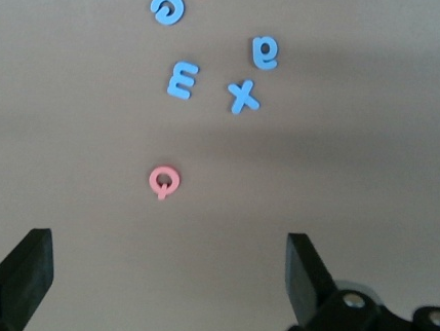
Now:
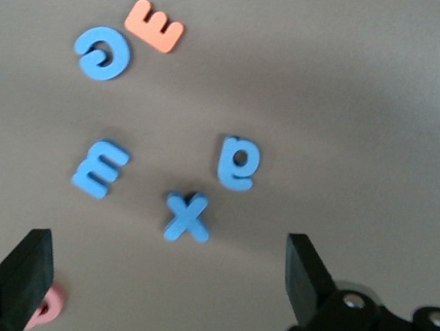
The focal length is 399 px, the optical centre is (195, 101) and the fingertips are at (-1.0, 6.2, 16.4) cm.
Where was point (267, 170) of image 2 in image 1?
[284, 52]
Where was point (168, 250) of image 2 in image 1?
[237, 121]
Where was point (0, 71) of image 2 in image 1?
[108, 35]
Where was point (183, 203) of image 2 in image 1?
[238, 87]
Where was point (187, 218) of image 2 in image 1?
[243, 96]
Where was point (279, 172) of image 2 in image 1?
[292, 52]
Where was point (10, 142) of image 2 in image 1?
[124, 78]
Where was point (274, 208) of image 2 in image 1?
[295, 75]
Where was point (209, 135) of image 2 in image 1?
[243, 40]
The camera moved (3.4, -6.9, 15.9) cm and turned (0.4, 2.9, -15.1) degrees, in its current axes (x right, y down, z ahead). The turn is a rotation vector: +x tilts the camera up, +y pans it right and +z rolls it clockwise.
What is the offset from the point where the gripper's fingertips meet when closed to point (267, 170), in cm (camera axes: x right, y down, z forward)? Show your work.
Same point in image 1: (284, 52)
Lens distortion: small
With the camera's turn undone = (284, 52) rotated by (-0.4, -2.9, 15.1) degrees = (272, 77)
Disparity in y = 77 - 170 = -93 px
Pixels from centre = 77 - 101 = -24 px
Depth = (focal length · move down - pixels from centre · move ahead) / disparity = (399 · (-6.9) - (-24) · 15.9) / (-93) = (-2753.1 - (-381.6)) / (-93) = -2371.5 / (-93) = 25.5 cm
Right of the camera = (x - centre x) · depth / focal length = (267 - 195) · 25.5 / 399 = 4.6 cm
Down from the camera = (y - centre y) · depth / focal length = (170 - 101) · 25.5 / 399 = 4.4 cm
From the fingertips = (right, down, depth) - fingertips = (4.6, 4.4, 25.5) - (-1.0, 6.2, 16.4) = (5.6, -1.8, 9.1) cm
Would the fingertips close on that exact spot? no
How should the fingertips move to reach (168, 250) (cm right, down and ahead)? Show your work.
Same point in image 1: (237, 121)
Lens distortion: small
With the camera's turn undone = (237, 121) rotated by (-0.4, -2.9, 15.1) degrees = (210, 131)
Disparity in y = 131 - 250 = -119 px
Pixels from centre = 131 - 101 = 30 px
Depth = (focal length · move down - pixels from centre · move ahead) / disparity = (399 · (-6.9) - 30 · 15.9) / (-119) = (-2753.1 - 477) / (-119) = -3230.1 / (-119) = 27.1 cm
Right of the camera = (x - centre x) · depth / focal length = (168 - 195) · 27.1 / 399 = -1.8 cm
Down from the camera = (y - centre y) · depth / focal length = (250 - 101) · 27.1 / 399 = 10.1 cm
From the fingertips = (right, down, depth) - fingertips = (-1.8, 10.1, 27.1) - (-1.0, 6.2, 16.4) = (-0.8, 3.9, 10.7) cm
Would the fingertips close on that exact spot? no
